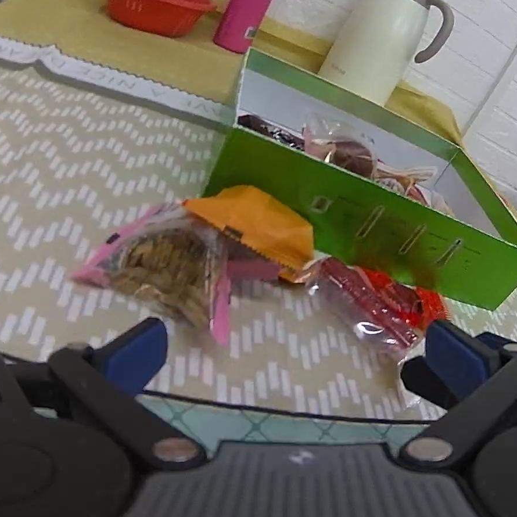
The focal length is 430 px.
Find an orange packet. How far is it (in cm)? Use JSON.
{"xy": [250, 216], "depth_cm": 21.3}
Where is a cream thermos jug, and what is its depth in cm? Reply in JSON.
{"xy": [376, 43], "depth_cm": 65.1}
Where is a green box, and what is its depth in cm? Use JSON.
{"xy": [476, 255], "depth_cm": 31.7}
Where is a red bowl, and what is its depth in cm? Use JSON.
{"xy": [140, 9], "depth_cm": 50.2}
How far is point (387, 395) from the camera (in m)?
0.229
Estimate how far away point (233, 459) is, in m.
0.057
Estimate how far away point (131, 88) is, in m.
0.380
